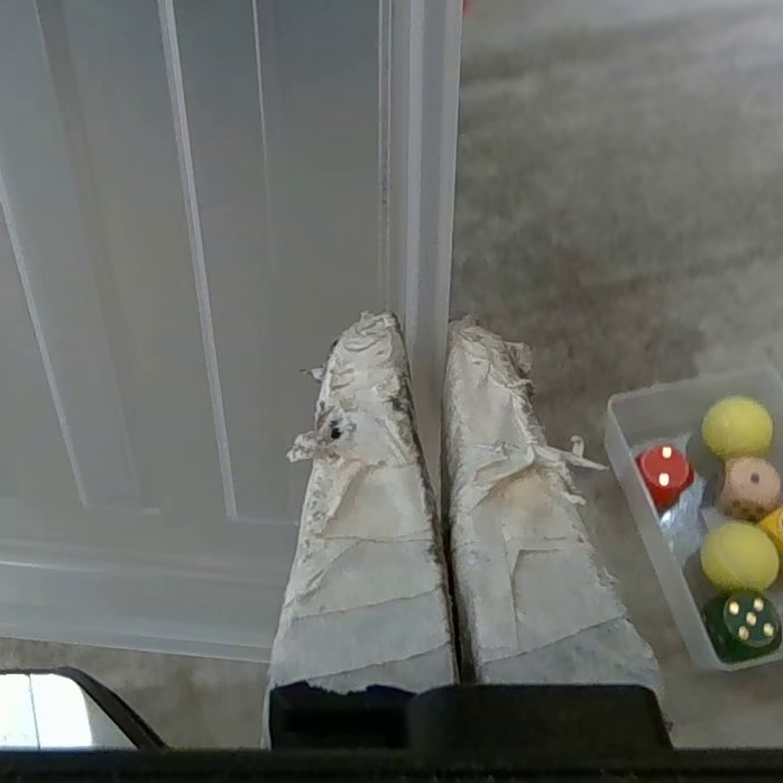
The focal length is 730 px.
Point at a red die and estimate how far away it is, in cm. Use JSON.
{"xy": [668, 475], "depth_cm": 69.3}
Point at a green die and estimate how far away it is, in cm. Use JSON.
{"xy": [743, 620], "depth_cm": 62.6}
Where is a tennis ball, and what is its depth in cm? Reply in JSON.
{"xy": [738, 547], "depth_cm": 65.4}
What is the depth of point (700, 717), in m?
0.64
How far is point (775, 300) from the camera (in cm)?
85.1
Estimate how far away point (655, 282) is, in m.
0.88
